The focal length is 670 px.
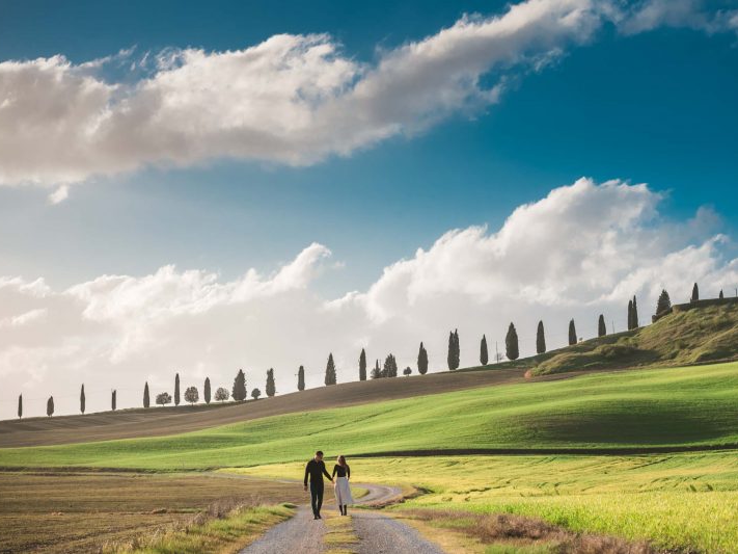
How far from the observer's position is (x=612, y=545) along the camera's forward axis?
52.6ft

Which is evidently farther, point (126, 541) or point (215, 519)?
point (215, 519)

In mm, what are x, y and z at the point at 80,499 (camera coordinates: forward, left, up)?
(42013, 18160, -13992)

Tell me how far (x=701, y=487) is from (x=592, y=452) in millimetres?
34112

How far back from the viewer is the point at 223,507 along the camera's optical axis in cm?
3118

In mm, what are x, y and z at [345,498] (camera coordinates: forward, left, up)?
(28090, 1000, -9218)

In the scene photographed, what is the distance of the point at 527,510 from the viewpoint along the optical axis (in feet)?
83.3

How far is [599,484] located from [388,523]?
2713cm

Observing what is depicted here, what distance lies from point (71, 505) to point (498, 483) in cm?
3033

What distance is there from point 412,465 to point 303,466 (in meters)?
14.6

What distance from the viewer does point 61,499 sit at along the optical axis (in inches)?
1652

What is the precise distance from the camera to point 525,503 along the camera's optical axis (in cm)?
2918

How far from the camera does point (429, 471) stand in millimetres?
66290

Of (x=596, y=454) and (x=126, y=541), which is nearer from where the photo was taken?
(x=126, y=541)

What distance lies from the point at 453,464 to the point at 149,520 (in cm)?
4405

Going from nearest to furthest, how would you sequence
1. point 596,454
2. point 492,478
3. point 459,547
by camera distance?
point 459,547, point 492,478, point 596,454

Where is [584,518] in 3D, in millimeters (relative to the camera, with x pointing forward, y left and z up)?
(20877, -6616, -7394)

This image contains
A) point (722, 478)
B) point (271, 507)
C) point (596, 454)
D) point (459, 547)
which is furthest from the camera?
point (596, 454)

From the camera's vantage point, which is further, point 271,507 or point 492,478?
point 492,478

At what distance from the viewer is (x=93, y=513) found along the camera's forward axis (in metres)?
33.9

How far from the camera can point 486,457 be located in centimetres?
7158

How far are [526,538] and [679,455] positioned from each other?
2023 inches

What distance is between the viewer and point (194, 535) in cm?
2124
